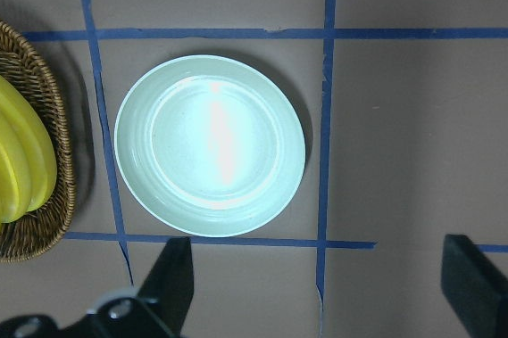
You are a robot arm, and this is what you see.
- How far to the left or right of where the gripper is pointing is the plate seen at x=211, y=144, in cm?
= 9.8 to the left
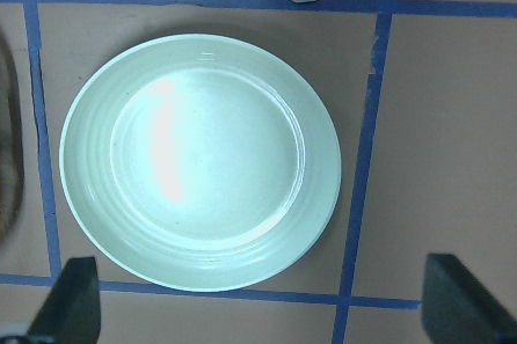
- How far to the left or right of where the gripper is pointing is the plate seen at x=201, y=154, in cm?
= 3.1 to the left
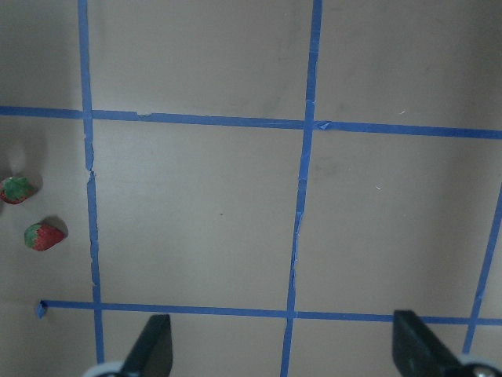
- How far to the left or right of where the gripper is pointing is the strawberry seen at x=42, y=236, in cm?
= 24.7 to the left
